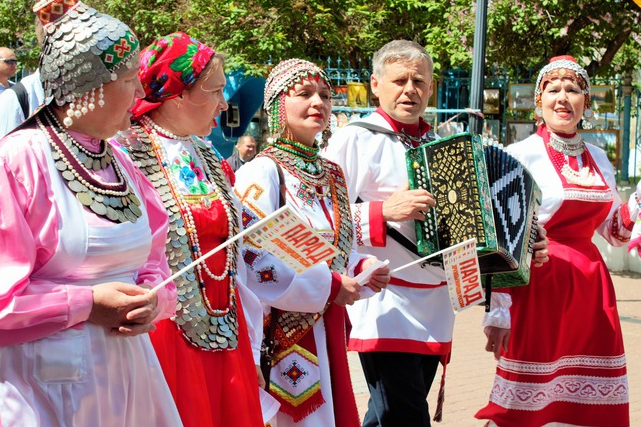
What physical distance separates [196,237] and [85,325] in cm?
82

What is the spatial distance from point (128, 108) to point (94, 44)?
0.23m

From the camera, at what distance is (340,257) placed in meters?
4.28

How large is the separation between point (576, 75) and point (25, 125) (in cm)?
340

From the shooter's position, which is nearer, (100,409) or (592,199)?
(100,409)

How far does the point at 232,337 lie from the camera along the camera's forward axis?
11.7 ft

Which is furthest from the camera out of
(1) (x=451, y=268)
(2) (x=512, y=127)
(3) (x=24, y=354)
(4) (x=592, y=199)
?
(2) (x=512, y=127)

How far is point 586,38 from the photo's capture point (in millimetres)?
12759

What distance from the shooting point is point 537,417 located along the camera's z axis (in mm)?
5212

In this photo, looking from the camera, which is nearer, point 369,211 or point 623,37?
point 369,211

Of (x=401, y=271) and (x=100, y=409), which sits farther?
(x=401, y=271)

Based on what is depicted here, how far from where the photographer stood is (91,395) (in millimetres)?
2763

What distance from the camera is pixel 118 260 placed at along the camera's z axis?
2853 mm

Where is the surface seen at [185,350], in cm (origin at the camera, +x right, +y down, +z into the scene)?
(-45, 46, 344)

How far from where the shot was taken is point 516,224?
4.58m

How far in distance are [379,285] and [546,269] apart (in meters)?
1.38

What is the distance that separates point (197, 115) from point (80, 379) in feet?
4.13

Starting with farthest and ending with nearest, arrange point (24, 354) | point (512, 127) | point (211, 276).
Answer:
point (512, 127) → point (211, 276) → point (24, 354)

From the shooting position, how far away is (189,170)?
3.66m

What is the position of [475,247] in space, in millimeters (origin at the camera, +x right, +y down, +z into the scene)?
(645, 141, 4252)

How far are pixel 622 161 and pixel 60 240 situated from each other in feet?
37.6

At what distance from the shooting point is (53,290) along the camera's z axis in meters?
2.69

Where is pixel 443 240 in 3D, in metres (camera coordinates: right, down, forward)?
(0.53, 0.12, 4.42)
